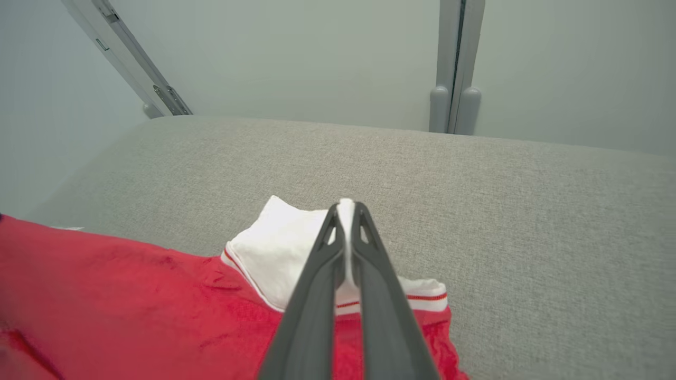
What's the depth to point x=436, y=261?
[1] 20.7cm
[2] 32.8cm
[1] 20.7cm

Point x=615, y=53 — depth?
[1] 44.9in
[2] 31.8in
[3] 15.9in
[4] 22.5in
[3] 15.9in

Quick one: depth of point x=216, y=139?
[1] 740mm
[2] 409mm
[2] 409mm

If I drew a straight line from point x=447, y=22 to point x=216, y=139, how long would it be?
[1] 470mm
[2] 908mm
[1] 470mm

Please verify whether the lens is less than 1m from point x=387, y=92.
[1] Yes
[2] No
[1] Yes

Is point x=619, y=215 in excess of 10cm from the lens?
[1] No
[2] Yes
[2] Yes

